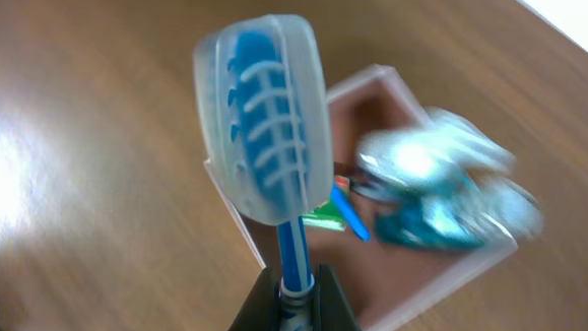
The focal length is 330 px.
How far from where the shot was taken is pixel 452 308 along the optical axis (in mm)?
350

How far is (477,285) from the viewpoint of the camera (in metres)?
0.356

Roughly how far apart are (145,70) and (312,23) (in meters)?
0.224

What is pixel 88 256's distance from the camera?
0.353 m

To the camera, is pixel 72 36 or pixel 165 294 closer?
pixel 165 294

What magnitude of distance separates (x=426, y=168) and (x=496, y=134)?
0.706 ft

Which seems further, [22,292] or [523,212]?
[22,292]

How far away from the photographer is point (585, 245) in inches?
14.61

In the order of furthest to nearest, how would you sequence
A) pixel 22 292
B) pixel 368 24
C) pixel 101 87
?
pixel 368 24 > pixel 101 87 > pixel 22 292

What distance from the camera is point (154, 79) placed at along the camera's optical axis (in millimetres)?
408

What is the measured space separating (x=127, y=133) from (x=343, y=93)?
25.9cm

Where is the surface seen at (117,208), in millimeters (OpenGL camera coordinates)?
(-200, -49, -367)

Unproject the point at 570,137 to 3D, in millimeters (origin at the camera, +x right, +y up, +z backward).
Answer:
(335, 34, -404)

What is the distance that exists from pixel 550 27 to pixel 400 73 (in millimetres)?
220

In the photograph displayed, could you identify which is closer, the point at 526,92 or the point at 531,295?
the point at 531,295

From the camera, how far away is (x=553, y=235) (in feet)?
1.224

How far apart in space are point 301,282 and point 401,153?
19.7cm

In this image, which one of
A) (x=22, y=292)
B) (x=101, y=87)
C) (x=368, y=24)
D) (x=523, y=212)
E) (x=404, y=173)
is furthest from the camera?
(x=368, y=24)

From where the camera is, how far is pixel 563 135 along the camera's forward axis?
1.326 ft

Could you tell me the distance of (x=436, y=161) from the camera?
0.783ft

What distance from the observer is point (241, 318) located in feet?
0.214

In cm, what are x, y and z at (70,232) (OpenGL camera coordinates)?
(-24.9, -7.4, -35.9)

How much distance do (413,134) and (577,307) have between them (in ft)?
0.963
